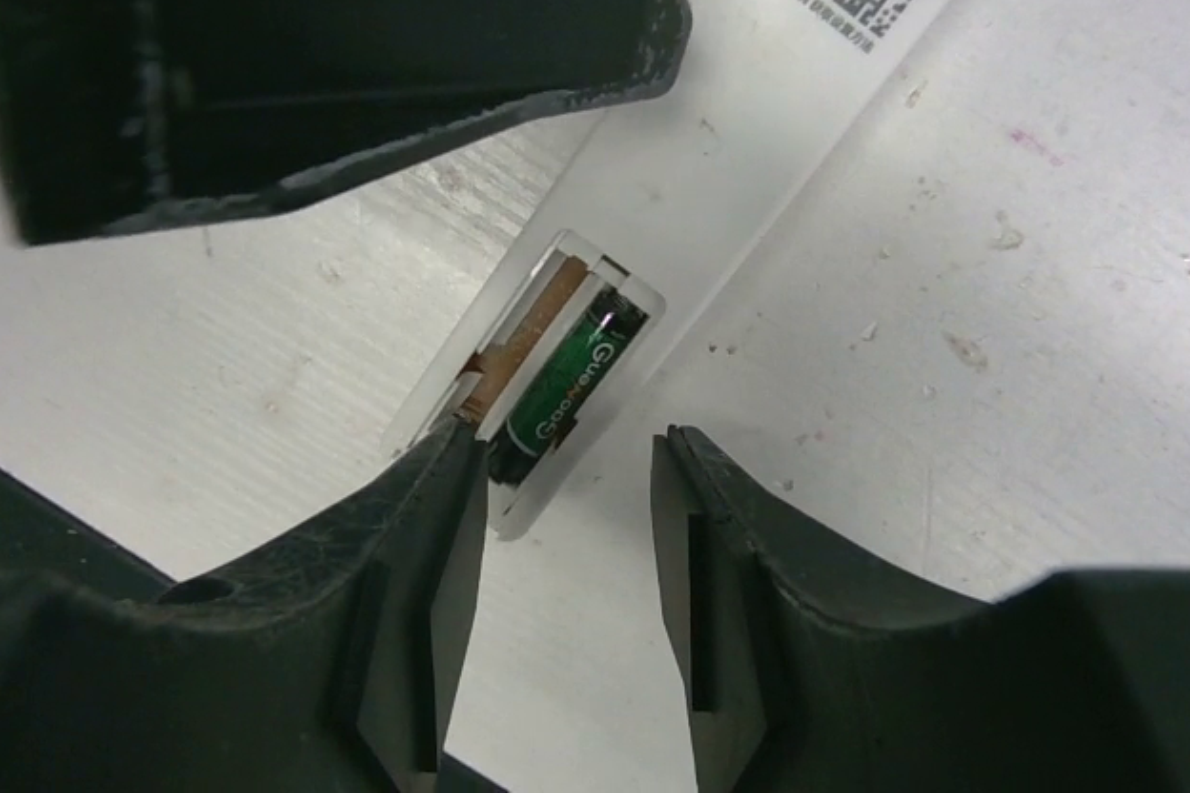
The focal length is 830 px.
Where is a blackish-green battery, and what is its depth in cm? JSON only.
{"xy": [540, 420], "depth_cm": 15.7}
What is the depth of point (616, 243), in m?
0.148
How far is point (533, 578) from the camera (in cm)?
19.3
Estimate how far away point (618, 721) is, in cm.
20.1
